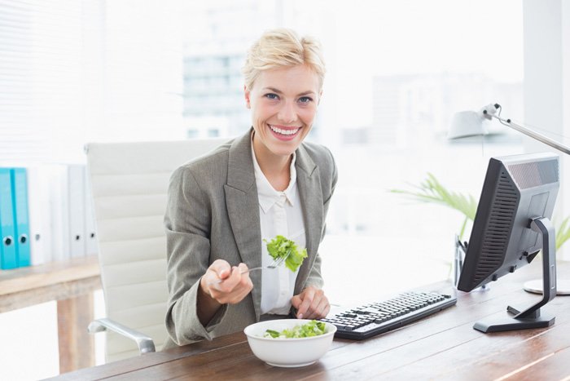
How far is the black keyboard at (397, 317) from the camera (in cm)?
165.6
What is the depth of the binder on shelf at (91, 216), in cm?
305.1
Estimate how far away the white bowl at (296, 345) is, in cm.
127.7
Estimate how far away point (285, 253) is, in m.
1.45
